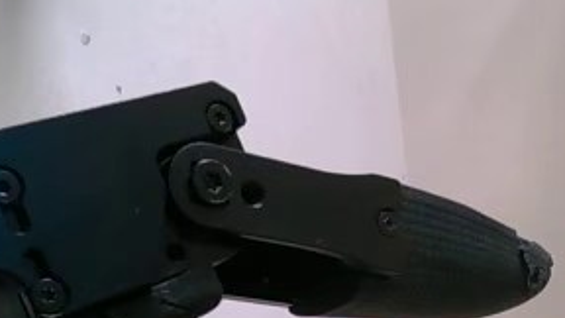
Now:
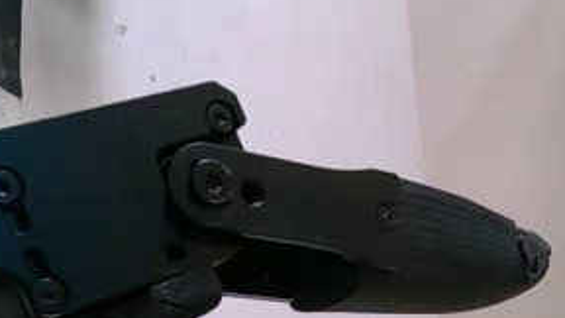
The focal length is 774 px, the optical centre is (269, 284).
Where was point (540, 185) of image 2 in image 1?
[525, 195]
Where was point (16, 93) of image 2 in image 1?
out of view
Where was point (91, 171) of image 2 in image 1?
on the gripper
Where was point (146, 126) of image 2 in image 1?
on the gripper
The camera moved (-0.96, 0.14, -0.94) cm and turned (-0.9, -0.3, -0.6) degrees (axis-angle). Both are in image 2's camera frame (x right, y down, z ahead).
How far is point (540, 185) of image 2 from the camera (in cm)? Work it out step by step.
In image 1: (525, 195)
Lens distortion: small
Corrected for the turn = (525, 195) rotated by (0.9, 0.3, 0.6) degrees = (531, 185)
Disparity in x = 531 − 540 = -9 px, too small to triangulate
Estimated depth ≈ 55.7 cm
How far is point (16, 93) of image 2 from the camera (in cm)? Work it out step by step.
In image 1: out of view, so can't triangulate
Estimated depth ≈ 23.8 cm
